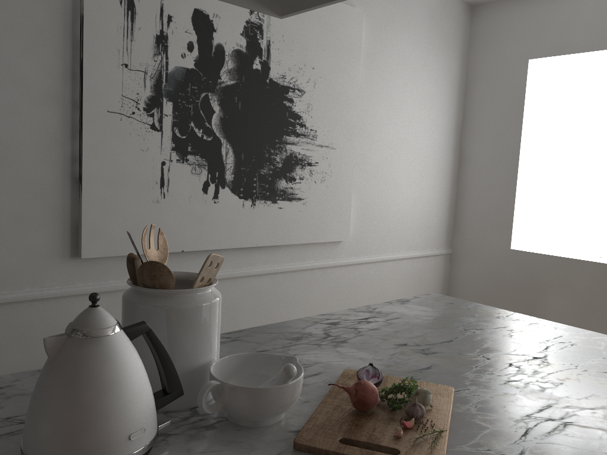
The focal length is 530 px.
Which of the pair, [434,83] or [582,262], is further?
[434,83]

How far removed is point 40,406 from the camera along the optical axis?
667 mm

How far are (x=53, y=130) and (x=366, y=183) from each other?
1.81m

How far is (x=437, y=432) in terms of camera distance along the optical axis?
841 mm

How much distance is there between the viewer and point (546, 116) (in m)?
3.78

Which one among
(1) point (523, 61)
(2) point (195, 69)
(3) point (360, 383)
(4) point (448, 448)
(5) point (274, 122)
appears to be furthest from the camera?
(1) point (523, 61)

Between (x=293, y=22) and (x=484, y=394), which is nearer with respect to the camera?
(x=484, y=394)

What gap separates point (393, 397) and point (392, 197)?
2.55 metres

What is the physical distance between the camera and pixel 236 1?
3.64ft

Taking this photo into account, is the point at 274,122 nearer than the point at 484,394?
No

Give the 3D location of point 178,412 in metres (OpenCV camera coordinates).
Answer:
(-0.21, 0.31, 0.89)

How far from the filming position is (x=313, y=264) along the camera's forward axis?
299 cm

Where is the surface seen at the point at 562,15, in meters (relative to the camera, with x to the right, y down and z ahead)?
(1.62, -1.32, 3.29)

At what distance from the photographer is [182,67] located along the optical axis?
2292mm

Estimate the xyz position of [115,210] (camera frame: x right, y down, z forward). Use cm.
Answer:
(-78, -7, 217)

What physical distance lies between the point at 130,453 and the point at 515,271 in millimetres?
3325

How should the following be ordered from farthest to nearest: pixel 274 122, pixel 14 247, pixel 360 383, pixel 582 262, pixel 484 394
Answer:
pixel 582 262
pixel 274 122
pixel 14 247
pixel 484 394
pixel 360 383

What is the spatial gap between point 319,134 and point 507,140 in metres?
1.49

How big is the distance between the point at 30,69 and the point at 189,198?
804 mm

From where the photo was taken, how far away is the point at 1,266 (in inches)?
76.8

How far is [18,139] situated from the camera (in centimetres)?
194

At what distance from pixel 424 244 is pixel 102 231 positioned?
228cm

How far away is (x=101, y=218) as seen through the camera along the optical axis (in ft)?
7.00
